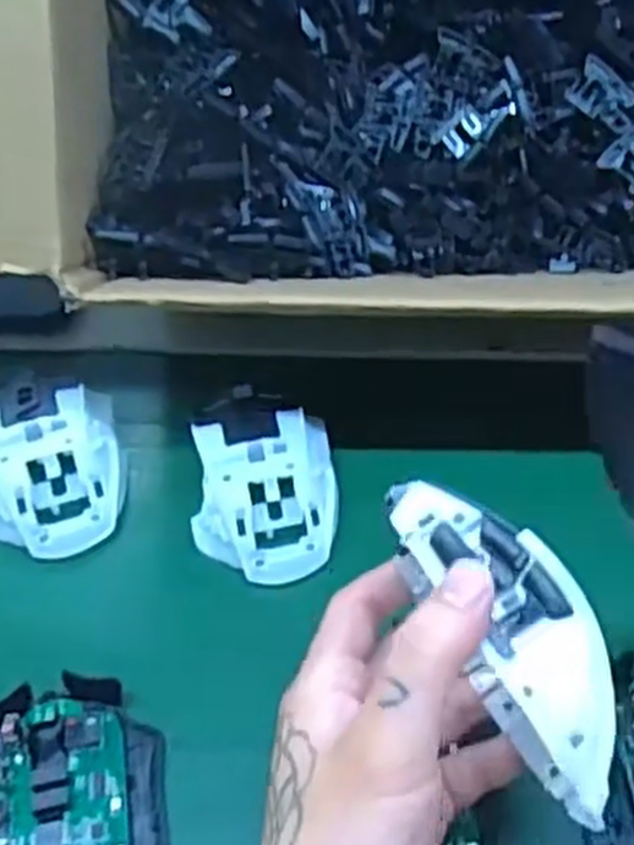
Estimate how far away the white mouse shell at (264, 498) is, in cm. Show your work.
Endpoints: (264, 394), (264, 585)
Real size ≈ 8.9 cm
Apparent size = 585 − 394 = 191 px
Focal length ≈ 960 px
Depth = focal length × real size / apparent size = 960 × 8.9 / 191 = 44.7 cm
